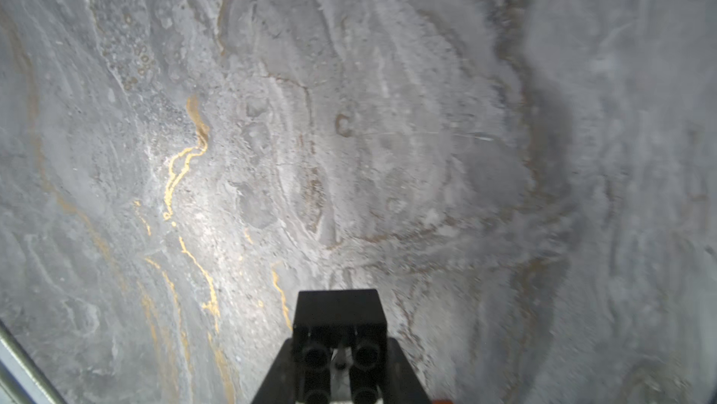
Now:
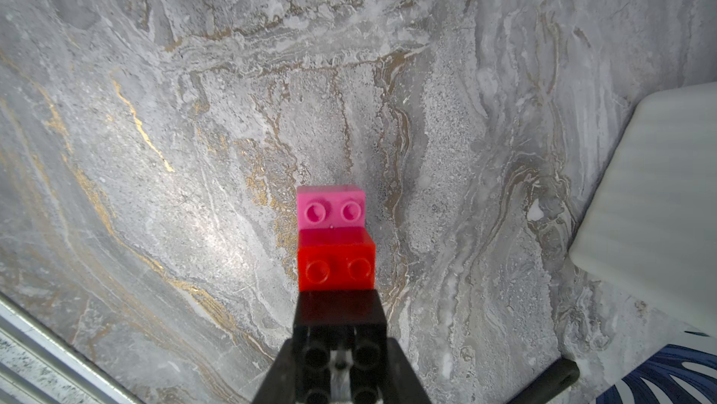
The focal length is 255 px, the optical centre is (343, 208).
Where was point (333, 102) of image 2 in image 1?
[468, 300]
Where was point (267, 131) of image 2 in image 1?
[402, 323]
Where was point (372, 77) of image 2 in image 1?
[509, 280]
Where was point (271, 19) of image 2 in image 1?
[426, 227]
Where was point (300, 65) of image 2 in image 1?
[444, 266]
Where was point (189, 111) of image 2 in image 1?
hidden
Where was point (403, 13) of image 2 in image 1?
[547, 227]
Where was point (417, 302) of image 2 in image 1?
out of view
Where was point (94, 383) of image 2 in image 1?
out of view
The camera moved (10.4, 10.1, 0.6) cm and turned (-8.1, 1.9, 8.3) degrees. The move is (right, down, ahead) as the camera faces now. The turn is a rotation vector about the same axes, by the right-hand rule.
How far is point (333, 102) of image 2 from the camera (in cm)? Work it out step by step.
Match in image 1: (468, 300)
Lens distortion: small, but non-square pixels can throw off triangulation
Depth by eye ≈ 19.9 cm
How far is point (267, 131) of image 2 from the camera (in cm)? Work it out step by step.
Match in image 1: (402, 323)
Lens distortion: small, but non-square pixels can throw off triangulation
Depth by eye ≈ 19.4 cm
